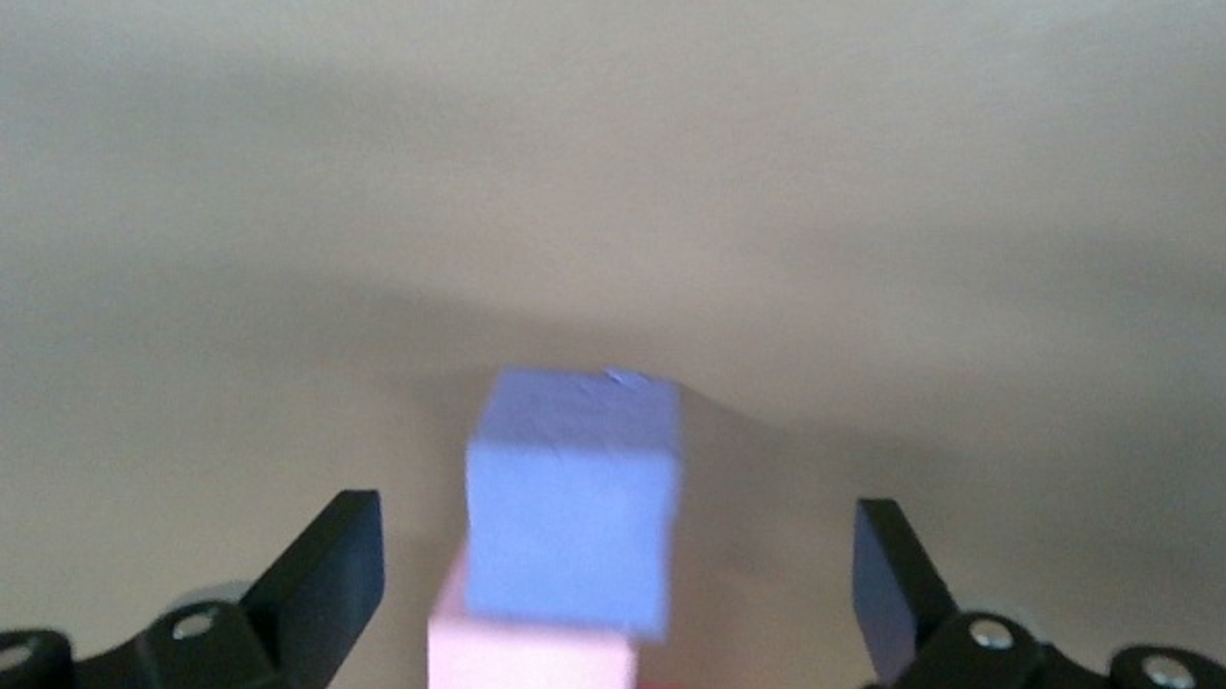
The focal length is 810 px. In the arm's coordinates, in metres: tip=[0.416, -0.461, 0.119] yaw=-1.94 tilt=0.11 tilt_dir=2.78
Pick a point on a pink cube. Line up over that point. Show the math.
Pink cube: pixel (532, 675)
Going straight down, the gripper lands at: (641, 337)
Gap right in the image ≈ -0.035 m
Gap up in the image ≈ -0.094 m
Image right, in the arm's axes = (cos(yaw), sin(yaw)) = (cos(-1.94), sin(-1.94)) = (-0.361, -0.933)
Image up, in the arm's axes = (-sin(yaw), cos(yaw)) = (0.933, -0.361)
Move = gap right × image right + gap up × image up = -0.035 × (-0.361, -0.933) + (-0.094) × (0.933, -0.361) = (-0.075, 0.067) m
Target = tip + move = (0.416, -0.461) + (-0.075, 0.067) = (0.341, -0.394) m
Length of the move = √((-0.075)² + 0.067²) = 0.101 m
Lined up before the move (within 0.02 m)? 0.101 ≥ 0.02, so no
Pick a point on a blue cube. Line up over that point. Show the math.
Blue cube: pixel (573, 499)
Going straight down, the gripper lands at: (641, 337)
Gap right in the image ≈ -0.019 m
Gap up in the image ≈ -0.031 m
Image right, in the arm's axes = (cos(yaw), sin(yaw)) = (cos(-1.94), sin(-1.94)) = (-0.361, -0.933)
Image up, in the arm's axes = (-sin(yaw), cos(yaw)) = (0.933, -0.361)
Move = gap right × image right + gap up × image up = -0.019 × (-0.361, -0.933) + (-0.031) × (0.933, -0.361) = (-0.022, 0.029) m
Target = tip + move = (0.416, -0.461) + (-0.022, 0.029) = (0.394, -0.432) m
Length of the move = √((-0.022)² + 0.029²) = 0.036 m
Lined up before the move (within 0.02 m)? 0.036 ≥ 0.02, so no
